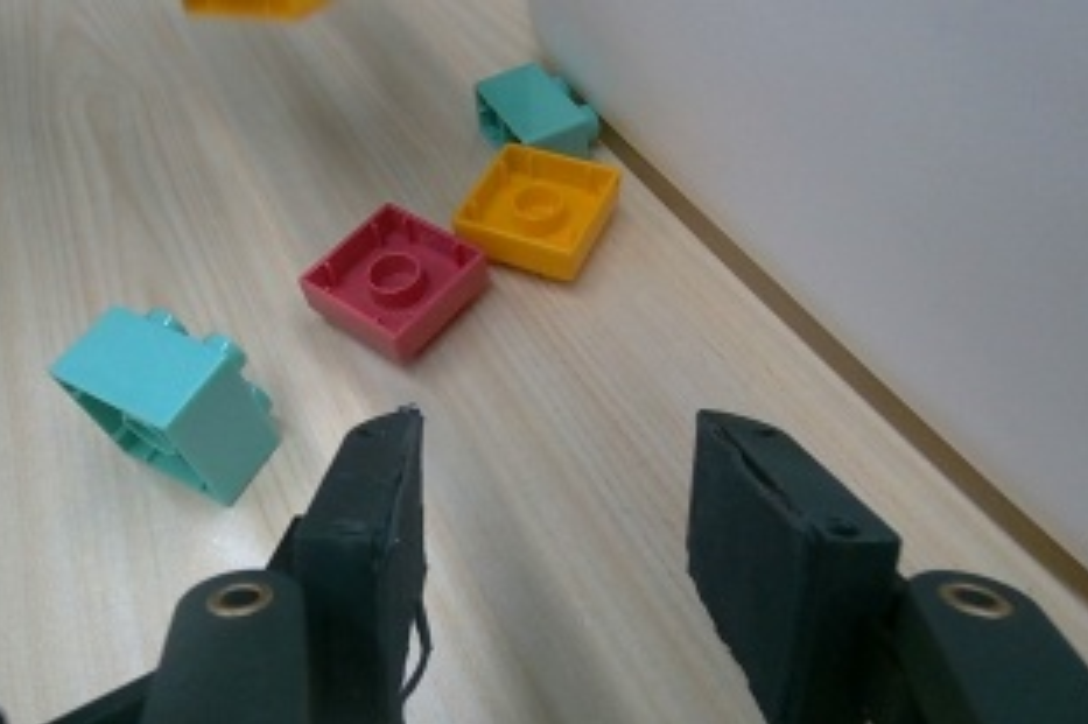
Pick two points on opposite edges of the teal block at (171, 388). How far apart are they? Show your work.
Real size ≈ 4.3 cm
Edges: (101, 318), (254, 471)
Apparent size = √((254 - 101)² + (471 - 318)²) = 216 px
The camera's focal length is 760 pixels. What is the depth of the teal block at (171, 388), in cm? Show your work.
Distance from the camera = focal length · real size / apparent size = 760 · 4.3 / 216 = 15.1 cm
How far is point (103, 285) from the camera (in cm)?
20.2
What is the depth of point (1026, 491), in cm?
13.1
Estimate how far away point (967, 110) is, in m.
0.107
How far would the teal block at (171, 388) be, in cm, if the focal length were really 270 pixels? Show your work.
Distance from the camera = focal length · real size / apparent size = 270 · 4.3 / 216 = 5.4 cm
